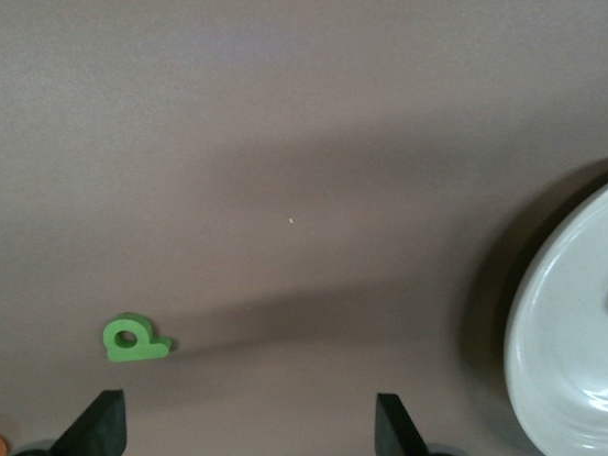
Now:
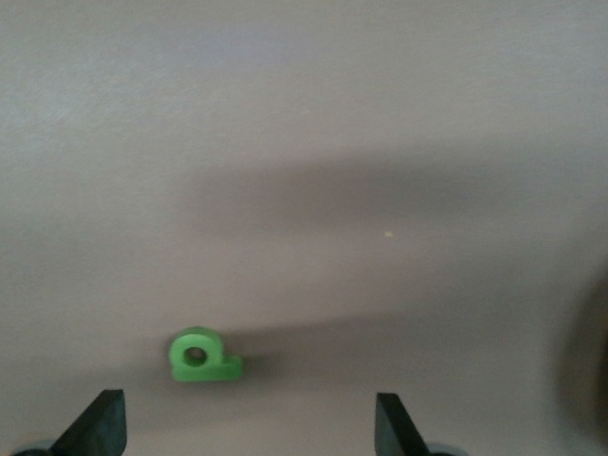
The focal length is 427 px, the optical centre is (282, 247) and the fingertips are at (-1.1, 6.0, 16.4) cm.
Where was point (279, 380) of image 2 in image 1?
[208, 356]
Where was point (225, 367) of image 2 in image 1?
[154, 347]
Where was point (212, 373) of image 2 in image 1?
[143, 352]
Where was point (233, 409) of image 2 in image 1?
[168, 383]
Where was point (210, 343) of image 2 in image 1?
[138, 326]
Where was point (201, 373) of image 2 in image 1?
[133, 353]
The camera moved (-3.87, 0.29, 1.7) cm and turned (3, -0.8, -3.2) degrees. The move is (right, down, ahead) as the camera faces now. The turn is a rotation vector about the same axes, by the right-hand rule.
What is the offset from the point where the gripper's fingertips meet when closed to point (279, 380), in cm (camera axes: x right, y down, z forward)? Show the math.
Same point in image 1: (208, 356)
Lens distortion: small
With the camera's turn undone = (208, 356) rotated by (-3, 0.8, 3.2) degrees = (206, 376)
Disparity in x = 206 - 279 = -73 px
Pixels from centre = 206 - 282 = -76 px
Depth = (focal length * move right - pixels from centre * move ahead) / disparity = (427 * (-3.87) - (-76) * 1.7) / (-73) = (-1652.49 - (-129.2)) / (-73) = -1523.29 / (-73) = 20.9 cm
Right of the camera = (x - centre x) * depth / focal length = (279 - 282) * 20.9 / 427 = -0.1 cm
Down from the camera = (y - centre y) * depth / focal length = (380 - 247) * 20.9 / 427 = 6.5 cm
Offset = (right, down, depth) - fingertips = (-0.1, 6.5, 20.9) - (-1.1, 6.0, 16.4) = (1.0, 0.5, 4.5) cm
Is that point where the fingertips would close? no
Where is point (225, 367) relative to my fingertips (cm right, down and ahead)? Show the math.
Same point in image 1: (154, 347)
Lens distortion: small
With the camera's turn undone = (154, 347) rotated by (-3, 0.8, 3.2) degrees = (153, 363)
Disparity in x = 153 - 225 = -72 px
Pixels from centre = 153 - 282 = -129 px
Depth = (focal length * move right - pixels from centre * move ahead) / disparity = (427 * (-3.87) - (-129) * 1.7) / (-72) = (-1652.49 - (-219.3)) / (-72) = -1433.19 / (-72) = 19.9 cm
Right of the camera = (x - centre x) * depth / focal length = (225 - 282) * 19.9 / 427 = -2.7 cm
Down from the camera = (y - centre y) * depth / focal length = (367 - 247) * 19.9 / 427 = 5.6 cm
Offset = (right, down, depth) - fingertips = (-2.7, 5.6, 19.9) - (-1.1, 6.0, 16.4) = (-1.6, -0.4, 3.5) cm
Is that point where the fingertips would close? no
